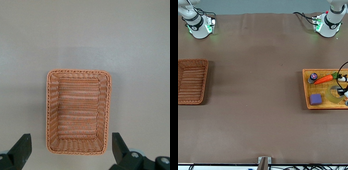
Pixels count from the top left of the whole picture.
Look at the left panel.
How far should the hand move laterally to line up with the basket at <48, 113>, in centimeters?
left 11.0

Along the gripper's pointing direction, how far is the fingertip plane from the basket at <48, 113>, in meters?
0.366

